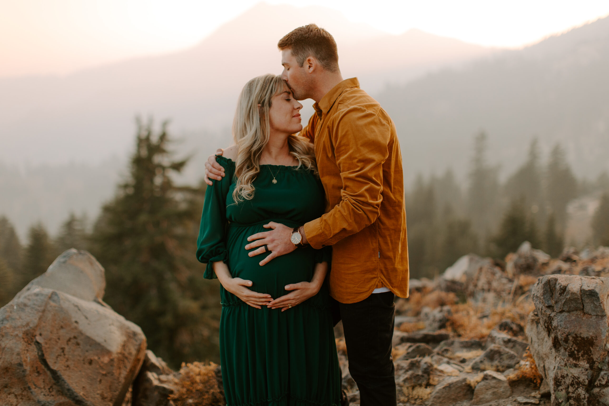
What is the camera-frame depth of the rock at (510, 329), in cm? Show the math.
Edge pixels: (498, 324), (524, 335)
Real size parallel to the image plane: about 36.3 cm
Apparent size = sqrt((524 - 498)^2 + (335 - 324)^2) = 28 px
Focal length: about 410 px
Depth = focal length * real size / apparent size = 410 * 36.3 / 28 = 531.5 cm
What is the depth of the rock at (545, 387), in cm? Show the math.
Edge pixels: (543, 379), (546, 397)
Real size parallel to the image plane: about 15.7 cm
Apparent size = sqrt((546 - 543)^2 + (397 - 379)^2) = 18 px
Depth = focal length * real size / apparent size = 410 * 15.7 / 18 = 357.6 cm
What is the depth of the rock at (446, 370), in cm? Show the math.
Edge pixels: (440, 364), (458, 376)
Real size parallel to the image plane: about 22.6 cm
Apparent size = sqrt((458 - 440)^2 + (376 - 364)^2) = 22 px
Depth = focal length * real size / apparent size = 410 * 22.6 / 22 = 421.2 cm
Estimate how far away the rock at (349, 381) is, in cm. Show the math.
Edge pixels: (345, 371), (358, 391)
Real size parallel to the image plane: about 24.2 cm
Apparent size = sqrt((358 - 345)^2 + (391 - 371)^2) = 24 px
Depth = focal length * real size / apparent size = 410 * 24.2 / 24 = 413.4 cm
